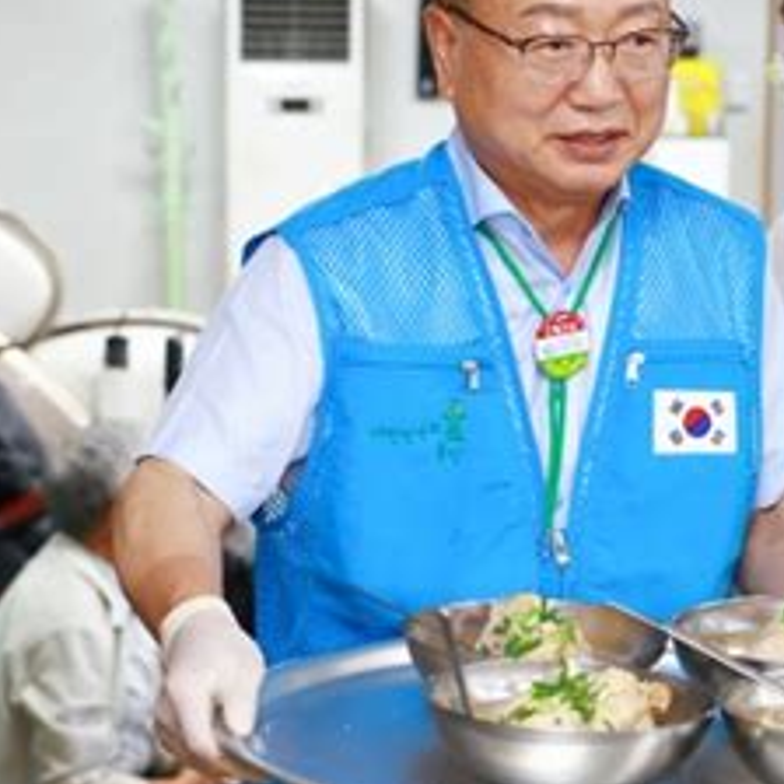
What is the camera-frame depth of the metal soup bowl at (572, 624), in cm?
165.0
